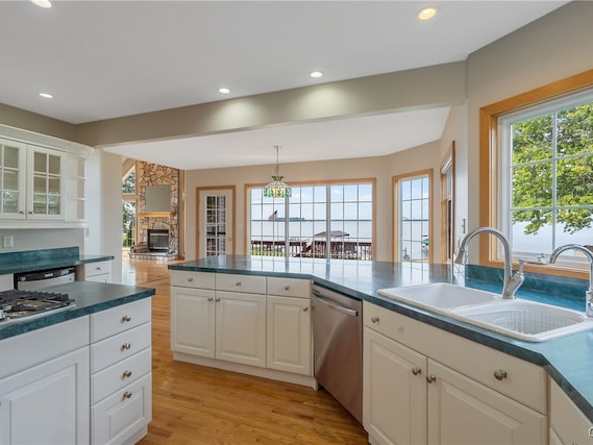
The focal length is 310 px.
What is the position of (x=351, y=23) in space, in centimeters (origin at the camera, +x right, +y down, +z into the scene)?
(34, -123, 189)

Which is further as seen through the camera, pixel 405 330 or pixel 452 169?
pixel 452 169

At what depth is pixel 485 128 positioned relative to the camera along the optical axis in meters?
2.13

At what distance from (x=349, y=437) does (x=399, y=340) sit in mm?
801

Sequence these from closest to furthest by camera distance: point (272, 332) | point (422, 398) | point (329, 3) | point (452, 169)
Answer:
point (422, 398)
point (329, 3)
point (272, 332)
point (452, 169)

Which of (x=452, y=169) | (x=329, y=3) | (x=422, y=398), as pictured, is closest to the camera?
(x=422, y=398)

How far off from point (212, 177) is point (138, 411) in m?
5.95

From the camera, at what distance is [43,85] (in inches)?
110

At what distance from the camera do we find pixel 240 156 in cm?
582

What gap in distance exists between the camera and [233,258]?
3.12 metres

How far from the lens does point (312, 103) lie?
281 cm

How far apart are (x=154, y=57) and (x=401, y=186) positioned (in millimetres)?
4362

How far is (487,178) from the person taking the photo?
2.10 m

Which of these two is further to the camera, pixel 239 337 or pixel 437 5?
pixel 239 337

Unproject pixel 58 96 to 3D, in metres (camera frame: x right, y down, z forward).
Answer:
(-2.36, -1.25, 3.04)

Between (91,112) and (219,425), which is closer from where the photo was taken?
(219,425)

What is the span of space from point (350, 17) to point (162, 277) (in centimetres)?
642

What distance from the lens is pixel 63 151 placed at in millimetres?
3371

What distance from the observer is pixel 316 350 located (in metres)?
2.24

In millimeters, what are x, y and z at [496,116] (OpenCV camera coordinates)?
(1377, -732, 2098)

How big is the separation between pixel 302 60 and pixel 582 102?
176 centimetres

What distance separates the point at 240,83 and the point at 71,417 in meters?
2.59

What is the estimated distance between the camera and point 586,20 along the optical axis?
1.58 m
